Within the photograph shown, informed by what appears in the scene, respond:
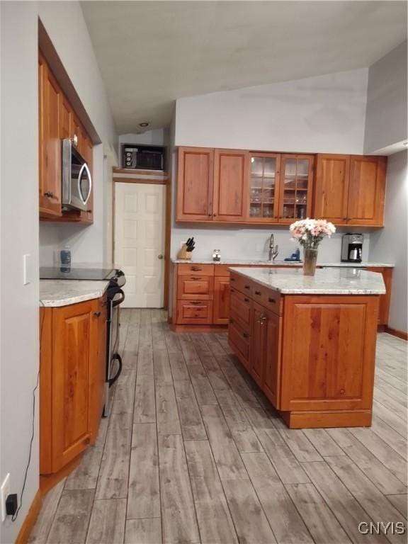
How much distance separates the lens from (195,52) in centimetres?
359

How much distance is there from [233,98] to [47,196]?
3676mm

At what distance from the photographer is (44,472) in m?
1.75

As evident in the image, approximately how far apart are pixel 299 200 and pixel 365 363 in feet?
10.3

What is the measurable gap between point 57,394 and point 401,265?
4576 mm

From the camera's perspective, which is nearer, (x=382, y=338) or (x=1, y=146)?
(x=1, y=146)

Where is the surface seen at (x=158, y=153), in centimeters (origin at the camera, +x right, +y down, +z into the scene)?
(-71, -185, 607)

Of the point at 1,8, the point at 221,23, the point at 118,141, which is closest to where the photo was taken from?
the point at 1,8

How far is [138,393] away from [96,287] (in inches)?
45.6

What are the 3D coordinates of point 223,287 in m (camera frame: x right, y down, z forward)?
(0.25, 0.20, 4.91)

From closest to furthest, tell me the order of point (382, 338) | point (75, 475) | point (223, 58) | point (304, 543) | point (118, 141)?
1. point (304, 543)
2. point (75, 475)
3. point (223, 58)
4. point (382, 338)
5. point (118, 141)

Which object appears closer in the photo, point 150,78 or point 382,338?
point 150,78

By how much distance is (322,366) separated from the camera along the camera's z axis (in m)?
2.44

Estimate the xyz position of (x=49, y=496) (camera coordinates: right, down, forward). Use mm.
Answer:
(-697, 1012, 1755)

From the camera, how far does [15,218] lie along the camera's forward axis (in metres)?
1.34

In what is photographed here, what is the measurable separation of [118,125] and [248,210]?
2.23 meters

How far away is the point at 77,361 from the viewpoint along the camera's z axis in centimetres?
187

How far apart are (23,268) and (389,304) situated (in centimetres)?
487

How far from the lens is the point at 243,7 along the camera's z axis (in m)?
3.01

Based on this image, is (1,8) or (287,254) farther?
(287,254)

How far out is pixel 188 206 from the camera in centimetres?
498

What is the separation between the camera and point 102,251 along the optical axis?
3.94 meters

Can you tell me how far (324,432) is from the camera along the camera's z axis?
2445 millimetres
